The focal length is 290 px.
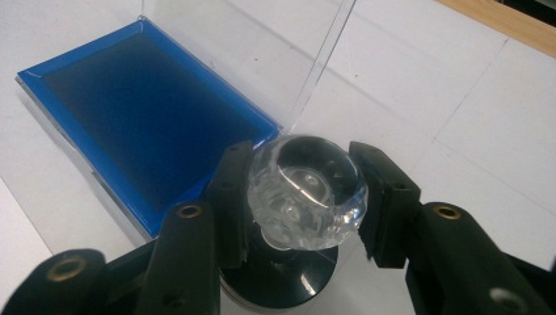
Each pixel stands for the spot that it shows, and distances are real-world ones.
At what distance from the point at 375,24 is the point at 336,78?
0.262 feet

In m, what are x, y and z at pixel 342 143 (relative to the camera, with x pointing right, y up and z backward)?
(0.040, 0.008, -0.175)

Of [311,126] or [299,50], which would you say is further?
[299,50]

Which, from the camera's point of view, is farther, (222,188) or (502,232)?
(502,232)

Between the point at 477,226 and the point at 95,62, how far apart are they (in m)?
0.207

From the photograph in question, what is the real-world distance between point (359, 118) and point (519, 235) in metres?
0.108

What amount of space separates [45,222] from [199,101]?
0.318ft

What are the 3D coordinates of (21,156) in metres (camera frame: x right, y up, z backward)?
(-0.139, 0.000, -0.154)

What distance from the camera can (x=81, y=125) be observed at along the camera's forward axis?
150 mm

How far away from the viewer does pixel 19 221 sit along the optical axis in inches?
5.37

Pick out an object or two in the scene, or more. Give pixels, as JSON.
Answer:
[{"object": "stamp", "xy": [304, 190]}]

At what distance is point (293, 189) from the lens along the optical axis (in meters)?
0.080

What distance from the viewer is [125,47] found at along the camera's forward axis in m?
0.183

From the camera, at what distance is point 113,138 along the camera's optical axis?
0.484ft

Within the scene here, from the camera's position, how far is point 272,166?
0.085 metres

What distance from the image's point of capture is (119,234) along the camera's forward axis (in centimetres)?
13.7

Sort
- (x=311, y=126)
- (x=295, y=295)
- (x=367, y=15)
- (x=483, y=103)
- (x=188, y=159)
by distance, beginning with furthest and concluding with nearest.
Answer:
(x=367, y=15)
(x=483, y=103)
(x=311, y=126)
(x=188, y=159)
(x=295, y=295)

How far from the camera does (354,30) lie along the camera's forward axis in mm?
236
